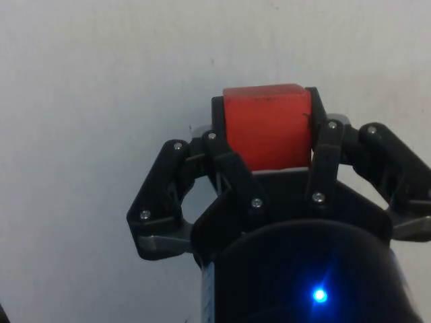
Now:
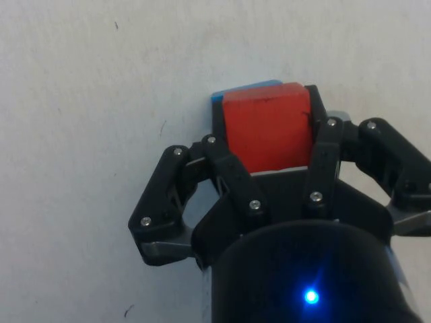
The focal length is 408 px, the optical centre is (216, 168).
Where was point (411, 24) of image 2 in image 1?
[412, 136]
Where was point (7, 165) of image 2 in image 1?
[101, 222]
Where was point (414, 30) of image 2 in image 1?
[414, 140]
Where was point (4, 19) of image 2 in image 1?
[103, 123]
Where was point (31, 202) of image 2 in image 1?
[118, 247]
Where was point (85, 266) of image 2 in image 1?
[155, 291]
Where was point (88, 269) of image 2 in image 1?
[157, 293]
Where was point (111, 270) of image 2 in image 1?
[174, 294]
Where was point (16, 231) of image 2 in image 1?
[106, 266]
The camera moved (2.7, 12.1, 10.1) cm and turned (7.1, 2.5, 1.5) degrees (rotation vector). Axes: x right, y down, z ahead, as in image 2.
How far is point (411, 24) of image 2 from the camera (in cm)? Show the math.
In image 1: (412, 136)
Lens distortion: small
Without the rotation = (412, 136) rotated by (-7.1, -2.5, -1.5) degrees = (390, 182)
Shift in y = 182 − 24 = 158 px
Pixels from centre = 182 − 168 = 14 px
Depth = (focal length × move down − pixels from centre × move ahead) / shift = (408 × 12.1 − 14 × 10.1) / 158 = (4936.8 − 141.4) / 158 = 4795.4 / 158 = 30.4 cm
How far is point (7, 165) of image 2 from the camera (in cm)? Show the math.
In image 1: (101, 222)
Lens distortion: small
Without the rotation = (101, 222) rotated by (-7.1, -2.5, -1.5) degrees = (81, 279)
Shift in y = 279 − 165 = 114 px
Pixels from centre = 279 − 168 = 111 px
Depth = (focal length × move down − pixels from centre × move ahead) / shift = (408 × 12.1 − 111 × 10.1) / 114 = (4936.8 − 1121.1) / 114 = 3815.7 / 114 = 33.5 cm
